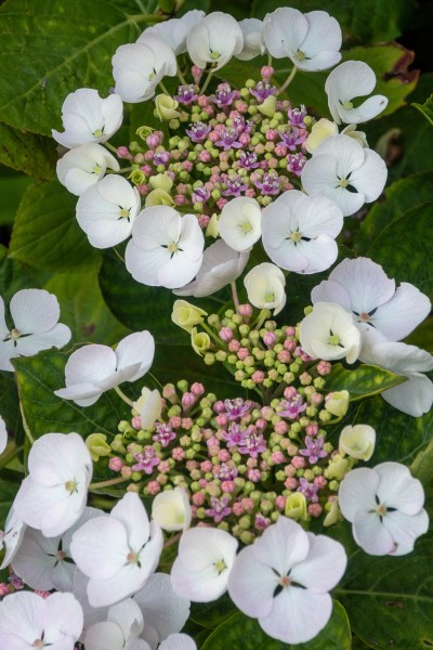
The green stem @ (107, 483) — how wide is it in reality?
Maybe 0.2 cm.
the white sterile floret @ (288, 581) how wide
My estimate is 3.7 cm.
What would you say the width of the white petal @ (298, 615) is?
I'd put it at 2.4 cm.
